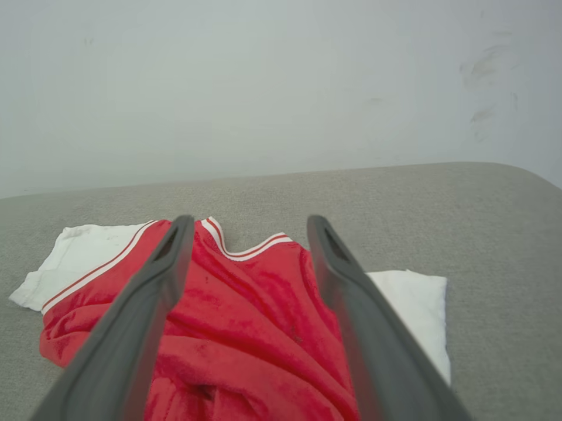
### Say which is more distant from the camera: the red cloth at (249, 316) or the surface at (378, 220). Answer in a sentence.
Between the surface at (378, 220) and the red cloth at (249, 316), the one that lies farther from the camera is the surface at (378, 220).

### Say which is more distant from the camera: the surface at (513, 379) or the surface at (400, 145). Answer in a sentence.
Between the surface at (400, 145) and the surface at (513, 379), the one that lies farther from the camera is the surface at (400, 145).

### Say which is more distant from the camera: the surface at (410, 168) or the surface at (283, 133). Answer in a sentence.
Between the surface at (283, 133) and the surface at (410, 168), the one that lies farther from the camera is the surface at (283, 133).

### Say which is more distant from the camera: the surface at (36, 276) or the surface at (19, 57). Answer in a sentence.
Between the surface at (19, 57) and the surface at (36, 276), the one that lies farther from the camera is the surface at (19, 57).

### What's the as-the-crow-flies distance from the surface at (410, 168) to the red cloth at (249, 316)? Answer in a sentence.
Going straight from the surface at (410, 168) to the red cloth at (249, 316) covers 0.38 m.

